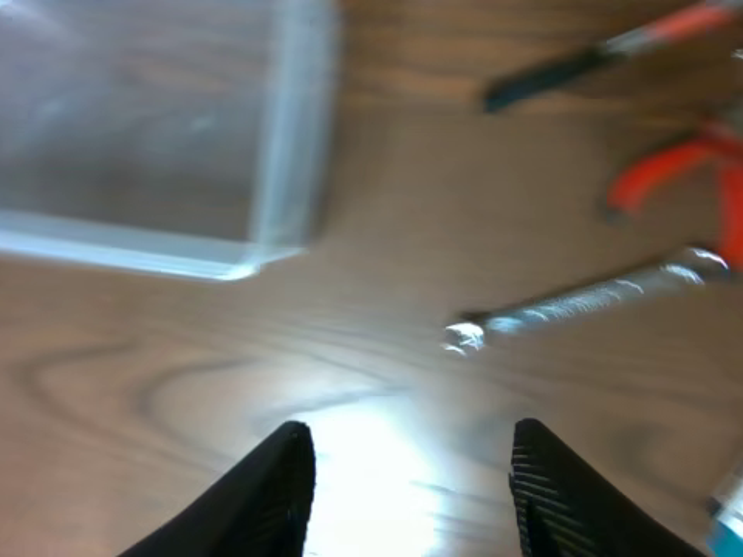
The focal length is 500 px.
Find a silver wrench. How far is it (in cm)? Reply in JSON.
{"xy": [692, 268], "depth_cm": 29.7}
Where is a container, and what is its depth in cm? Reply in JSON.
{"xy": [121, 118], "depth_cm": 35.2}
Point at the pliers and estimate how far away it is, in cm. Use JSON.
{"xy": [723, 144], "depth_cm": 29.2}
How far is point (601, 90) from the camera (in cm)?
30.1
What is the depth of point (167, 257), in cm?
35.1
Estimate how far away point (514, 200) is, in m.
0.313
